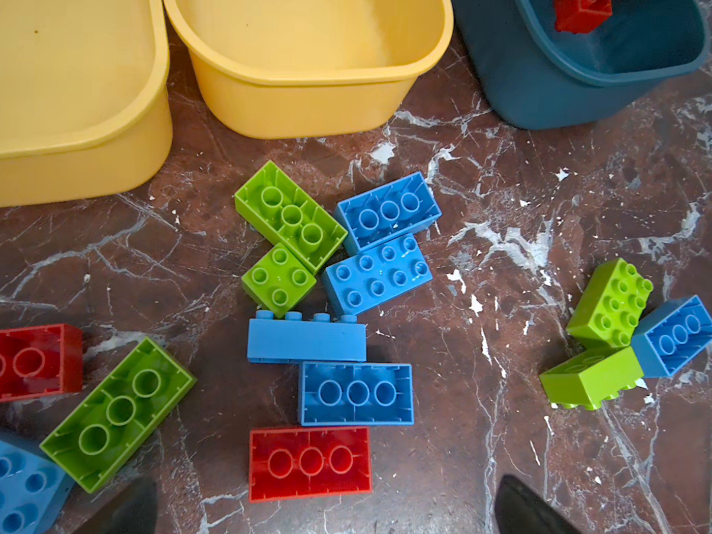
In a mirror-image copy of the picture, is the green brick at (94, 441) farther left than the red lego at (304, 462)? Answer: no
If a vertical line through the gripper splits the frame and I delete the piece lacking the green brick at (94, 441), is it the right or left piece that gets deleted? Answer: right
